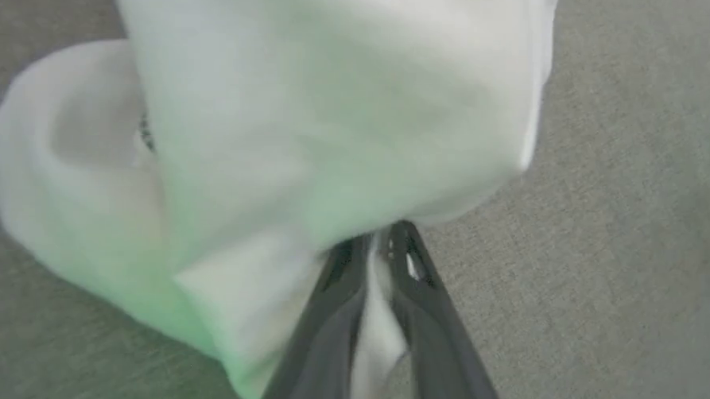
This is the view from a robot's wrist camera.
### Given the surface at (692, 180) and the surface at (705, 6), return the one farther from the camera.
the surface at (705, 6)

### Given the surface at (533, 298) and the surface at (568, 67), return the one farther from the camera.
the surface at (568, 67)

### Given the surface at (585, 197) and the surface at (45, 316), return the one farther from the camera.
the surface at (585, 197)

### Range to the surface at (622, 124)? Round it.
roughly 0.18 m

